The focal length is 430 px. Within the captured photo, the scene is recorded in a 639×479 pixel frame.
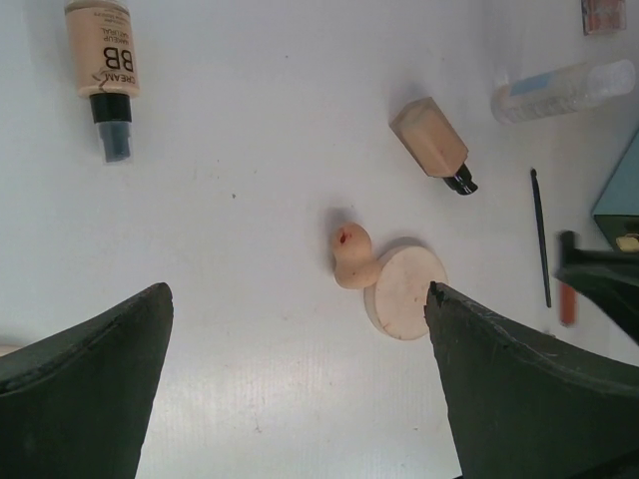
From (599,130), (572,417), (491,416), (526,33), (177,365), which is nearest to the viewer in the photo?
(572,417)

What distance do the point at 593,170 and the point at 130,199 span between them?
0.53 metres

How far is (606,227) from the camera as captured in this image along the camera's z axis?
1.741 ft

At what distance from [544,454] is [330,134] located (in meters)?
0.31

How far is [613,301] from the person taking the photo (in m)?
0.29

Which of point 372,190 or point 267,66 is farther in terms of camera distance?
point 372,190

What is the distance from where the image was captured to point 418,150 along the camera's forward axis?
0.38m

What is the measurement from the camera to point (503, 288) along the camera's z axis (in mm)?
473

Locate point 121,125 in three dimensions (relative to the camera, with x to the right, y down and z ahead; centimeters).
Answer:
(-12.3, -7.1, 26.1)

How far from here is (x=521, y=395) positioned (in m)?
0.09

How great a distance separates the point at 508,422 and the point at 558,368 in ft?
0.07

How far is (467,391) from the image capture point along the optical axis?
11.2 cm

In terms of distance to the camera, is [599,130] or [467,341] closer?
[467,341]

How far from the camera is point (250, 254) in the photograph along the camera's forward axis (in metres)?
0.33

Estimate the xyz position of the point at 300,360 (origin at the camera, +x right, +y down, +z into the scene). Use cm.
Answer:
(-1.7, 10.3, 36.2)

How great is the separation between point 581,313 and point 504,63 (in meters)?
0.32

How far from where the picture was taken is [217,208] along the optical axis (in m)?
0.32

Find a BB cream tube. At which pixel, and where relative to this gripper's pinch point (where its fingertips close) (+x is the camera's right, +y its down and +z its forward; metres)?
[104,65], offset (-0.119, -0.121, 0.097)
